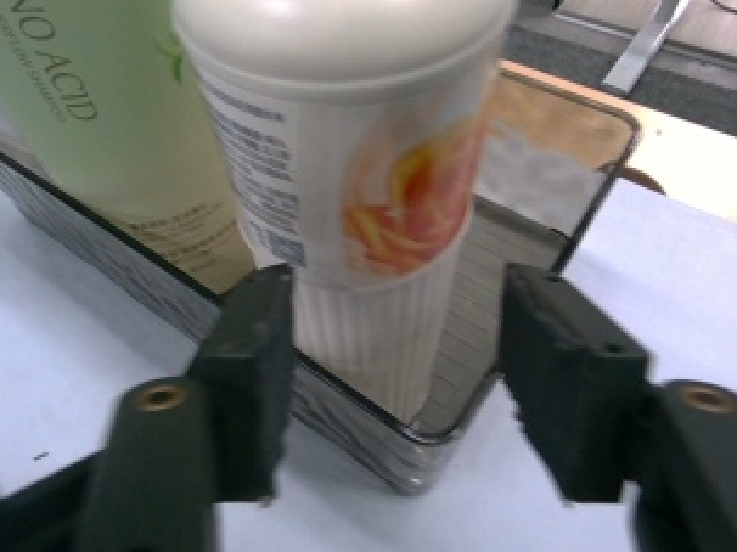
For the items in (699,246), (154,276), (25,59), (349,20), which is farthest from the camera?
(699,246)

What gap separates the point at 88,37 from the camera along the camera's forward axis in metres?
0.135

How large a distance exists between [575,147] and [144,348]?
21.0cm

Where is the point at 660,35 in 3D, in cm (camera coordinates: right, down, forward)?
(74.6, -61.7, 136.6)

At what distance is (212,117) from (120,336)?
18.0 cm

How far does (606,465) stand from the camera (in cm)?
7.6

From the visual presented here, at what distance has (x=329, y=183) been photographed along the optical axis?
90mm

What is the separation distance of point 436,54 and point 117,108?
0.115 metres

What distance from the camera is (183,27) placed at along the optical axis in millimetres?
81

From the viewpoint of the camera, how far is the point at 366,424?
154mm

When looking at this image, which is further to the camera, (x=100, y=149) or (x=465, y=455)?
(x=465, y=455)

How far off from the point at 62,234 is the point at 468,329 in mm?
196

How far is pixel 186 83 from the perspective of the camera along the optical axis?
0.531 feet

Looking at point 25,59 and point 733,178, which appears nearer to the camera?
point 25,59

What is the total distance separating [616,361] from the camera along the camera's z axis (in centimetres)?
7.1

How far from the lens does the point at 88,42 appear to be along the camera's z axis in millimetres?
136

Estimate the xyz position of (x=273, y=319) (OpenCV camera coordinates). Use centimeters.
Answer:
(-1.5, 0.7, 8.0)

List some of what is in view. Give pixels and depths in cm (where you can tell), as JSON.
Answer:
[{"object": "cream pump bottle", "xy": [373, 166], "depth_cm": 8.7}, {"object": "clear tray", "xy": [567, 246]}, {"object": "green pump bottle", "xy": [98, 117], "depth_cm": 15.4}]
